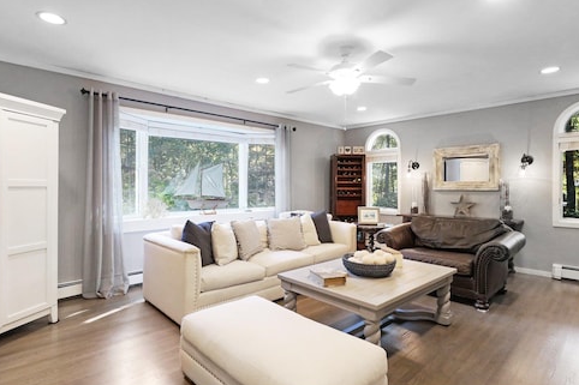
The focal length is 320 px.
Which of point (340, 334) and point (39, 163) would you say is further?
point (39, 163)

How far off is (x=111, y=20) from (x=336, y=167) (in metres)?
4.43

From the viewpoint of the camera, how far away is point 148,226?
13.2 feet

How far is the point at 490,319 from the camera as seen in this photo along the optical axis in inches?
119

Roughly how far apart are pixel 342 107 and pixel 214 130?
2.07 m

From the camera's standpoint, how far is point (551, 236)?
4422mm

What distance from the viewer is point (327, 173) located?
6.35 metres

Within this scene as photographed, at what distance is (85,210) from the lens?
11.1 feet

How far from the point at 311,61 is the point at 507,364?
295 cm

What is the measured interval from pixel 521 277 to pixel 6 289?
18.8ft

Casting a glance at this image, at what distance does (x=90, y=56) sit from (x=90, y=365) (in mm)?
2701

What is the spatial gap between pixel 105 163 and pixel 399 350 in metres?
3.43

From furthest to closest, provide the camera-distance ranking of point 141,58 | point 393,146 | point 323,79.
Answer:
1. point 393,146
2. point 323,79
3. point 141,58

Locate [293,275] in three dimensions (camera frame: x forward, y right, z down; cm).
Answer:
(271, 3, 71)

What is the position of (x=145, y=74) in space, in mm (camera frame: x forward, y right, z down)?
(3493, -1616, -1319)

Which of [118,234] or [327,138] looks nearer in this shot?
[118,234]

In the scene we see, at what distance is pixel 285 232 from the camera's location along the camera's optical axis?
12.8ft

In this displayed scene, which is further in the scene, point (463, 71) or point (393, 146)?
point (393, 146)

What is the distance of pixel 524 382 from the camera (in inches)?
81.8

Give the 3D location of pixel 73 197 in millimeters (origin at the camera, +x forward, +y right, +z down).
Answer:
(3367, -2359, 53)

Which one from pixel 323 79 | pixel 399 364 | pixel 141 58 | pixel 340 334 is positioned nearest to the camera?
pixel 340 334

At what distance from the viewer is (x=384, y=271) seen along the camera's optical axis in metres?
2.61

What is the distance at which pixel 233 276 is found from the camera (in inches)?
118
